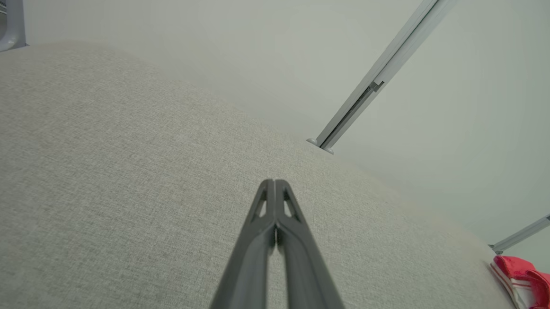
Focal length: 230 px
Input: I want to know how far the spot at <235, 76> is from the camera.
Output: 28.7 inches
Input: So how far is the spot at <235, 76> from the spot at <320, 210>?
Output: 22.2 inches
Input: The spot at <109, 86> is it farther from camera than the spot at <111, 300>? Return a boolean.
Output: true
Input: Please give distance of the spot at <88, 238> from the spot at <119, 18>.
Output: 29.2 inches
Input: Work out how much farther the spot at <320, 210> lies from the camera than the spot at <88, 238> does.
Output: 5.5 inches
